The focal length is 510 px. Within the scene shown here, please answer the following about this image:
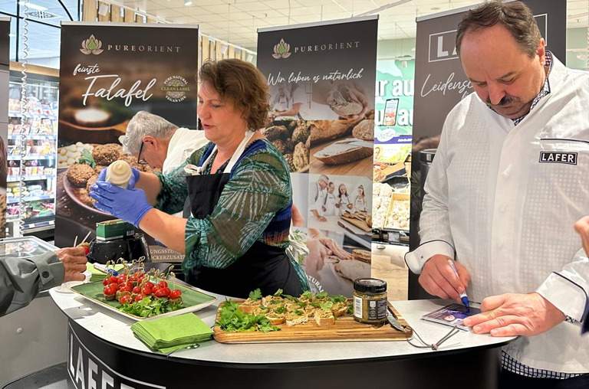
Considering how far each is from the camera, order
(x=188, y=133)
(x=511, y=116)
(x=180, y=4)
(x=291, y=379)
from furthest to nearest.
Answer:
(x=180, y=4), (x=188, y=133), (x=511, y=116), (x=291, y=379)

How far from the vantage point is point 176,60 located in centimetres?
438

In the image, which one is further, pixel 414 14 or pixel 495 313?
pixel 414 14

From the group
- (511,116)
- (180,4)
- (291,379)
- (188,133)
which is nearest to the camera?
(291,379)

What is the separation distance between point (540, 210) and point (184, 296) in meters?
1.40

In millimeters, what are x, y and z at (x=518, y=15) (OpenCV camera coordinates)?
(750, -599, 1705)

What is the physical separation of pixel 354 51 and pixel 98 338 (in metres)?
3.25

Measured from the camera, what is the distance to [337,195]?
173 inches

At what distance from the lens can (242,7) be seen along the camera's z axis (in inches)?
362

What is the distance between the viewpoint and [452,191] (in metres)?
2.03

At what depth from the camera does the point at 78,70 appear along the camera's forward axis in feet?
13.9

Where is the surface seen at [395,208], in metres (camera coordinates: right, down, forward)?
(1.43, 0.20, 7.25)

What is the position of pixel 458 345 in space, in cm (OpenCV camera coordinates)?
(51, 48, 160)

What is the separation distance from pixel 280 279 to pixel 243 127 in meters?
0.81

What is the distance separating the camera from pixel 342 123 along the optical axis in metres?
4.30

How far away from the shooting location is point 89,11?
7.74 meters

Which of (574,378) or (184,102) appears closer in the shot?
(574,378)

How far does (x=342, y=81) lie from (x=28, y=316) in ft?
9.57

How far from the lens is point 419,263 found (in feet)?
6.77

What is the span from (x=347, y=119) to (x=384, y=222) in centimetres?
326

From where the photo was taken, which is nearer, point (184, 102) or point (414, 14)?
point (184, 102)

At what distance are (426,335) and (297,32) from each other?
3410 millimetres

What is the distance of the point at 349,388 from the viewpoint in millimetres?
1542
